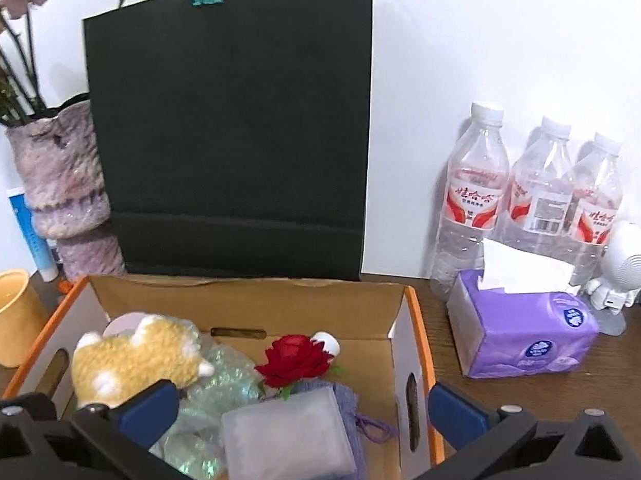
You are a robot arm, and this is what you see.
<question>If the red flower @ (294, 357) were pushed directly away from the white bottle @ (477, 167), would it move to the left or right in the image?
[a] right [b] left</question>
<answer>b</answer>
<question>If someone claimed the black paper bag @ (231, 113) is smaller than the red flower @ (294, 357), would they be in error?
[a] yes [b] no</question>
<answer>a</answer>
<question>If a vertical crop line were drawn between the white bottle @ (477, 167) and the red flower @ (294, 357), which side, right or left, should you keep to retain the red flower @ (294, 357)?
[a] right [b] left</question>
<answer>b</answer>
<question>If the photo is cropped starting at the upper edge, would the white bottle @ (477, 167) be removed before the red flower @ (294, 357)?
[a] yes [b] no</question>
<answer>a</answer>
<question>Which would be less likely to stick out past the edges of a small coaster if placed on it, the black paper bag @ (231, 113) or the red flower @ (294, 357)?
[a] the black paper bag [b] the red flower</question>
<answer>b</answer>
